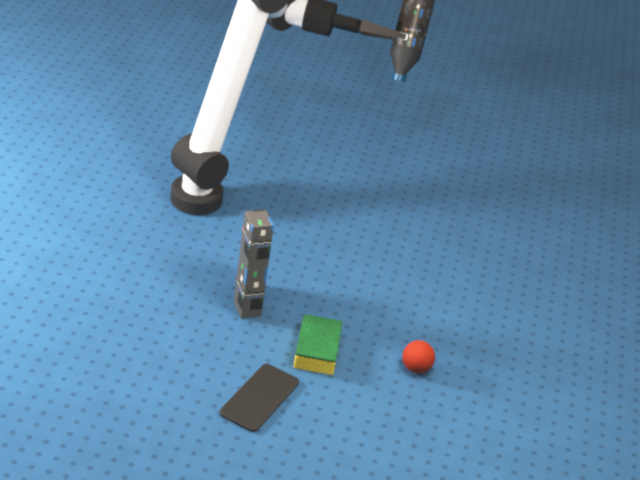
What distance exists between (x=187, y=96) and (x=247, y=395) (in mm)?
965

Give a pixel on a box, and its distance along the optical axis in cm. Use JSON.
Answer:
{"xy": [253, 263], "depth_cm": 212.2}

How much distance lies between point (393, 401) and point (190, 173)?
24.42 inches

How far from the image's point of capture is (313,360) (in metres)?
2.092

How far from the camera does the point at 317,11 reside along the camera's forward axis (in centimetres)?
259.5

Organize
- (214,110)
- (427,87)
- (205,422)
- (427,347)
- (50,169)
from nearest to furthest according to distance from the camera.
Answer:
(205,422)
(427,347)
(214,110)
(50,169)
(427,87)

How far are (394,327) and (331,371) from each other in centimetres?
18.6

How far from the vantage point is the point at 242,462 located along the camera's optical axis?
6.305ft

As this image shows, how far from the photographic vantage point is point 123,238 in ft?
7.654

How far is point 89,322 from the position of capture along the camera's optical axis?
6.995 feet

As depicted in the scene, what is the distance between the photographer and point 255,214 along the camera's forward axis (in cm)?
210.0

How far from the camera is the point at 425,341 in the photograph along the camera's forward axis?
2.212m

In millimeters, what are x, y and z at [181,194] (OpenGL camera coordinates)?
(-272, 89, -2412)

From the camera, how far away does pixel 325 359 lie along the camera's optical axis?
208.7cm

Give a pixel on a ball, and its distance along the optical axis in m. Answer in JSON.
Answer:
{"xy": [418, 356], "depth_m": 2.105}

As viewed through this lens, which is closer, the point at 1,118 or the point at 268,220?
the point at 268,220

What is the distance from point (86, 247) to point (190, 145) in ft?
0.926

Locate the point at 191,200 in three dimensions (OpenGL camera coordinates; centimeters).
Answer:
(-25.1, 7.7, -240.2)

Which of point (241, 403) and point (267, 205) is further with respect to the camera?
point (267, 205)
